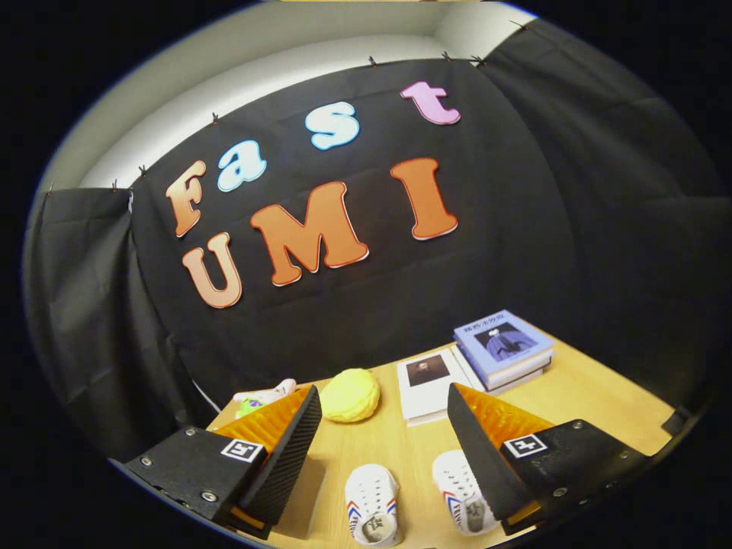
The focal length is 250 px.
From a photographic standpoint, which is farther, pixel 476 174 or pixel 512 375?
pixel 476 174

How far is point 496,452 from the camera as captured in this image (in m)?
0.061

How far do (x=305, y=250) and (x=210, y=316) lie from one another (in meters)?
0.567

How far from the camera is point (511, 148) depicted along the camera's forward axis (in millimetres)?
730

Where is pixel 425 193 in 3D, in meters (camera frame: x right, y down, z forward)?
(0.204, -0.327, 0.815)

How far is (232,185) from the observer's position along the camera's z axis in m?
0.875

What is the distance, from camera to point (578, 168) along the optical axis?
57.5 cm

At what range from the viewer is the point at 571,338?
0.787 meters

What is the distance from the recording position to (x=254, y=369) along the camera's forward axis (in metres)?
0.959

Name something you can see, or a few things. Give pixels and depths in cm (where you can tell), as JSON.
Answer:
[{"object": "white book", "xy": [426, 384], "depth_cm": 53.5}, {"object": "wooden table", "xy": [605, 412]}, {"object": "yellow bun", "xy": [349, 395], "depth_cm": 50.4}, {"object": "small pale toy", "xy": [264, 396], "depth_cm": 57.3}]

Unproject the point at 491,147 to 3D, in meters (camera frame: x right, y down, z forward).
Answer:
(0.464, -0.564, 0.751)

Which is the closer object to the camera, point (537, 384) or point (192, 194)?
point (537, 384)

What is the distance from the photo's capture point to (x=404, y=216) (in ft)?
2.733

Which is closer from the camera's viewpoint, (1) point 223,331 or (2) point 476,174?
(2) point 476,174

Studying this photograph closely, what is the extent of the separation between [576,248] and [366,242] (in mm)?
837

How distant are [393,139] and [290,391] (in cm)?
105.2

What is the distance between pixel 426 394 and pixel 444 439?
14.1 centimetres

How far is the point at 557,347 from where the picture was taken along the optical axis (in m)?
0.492
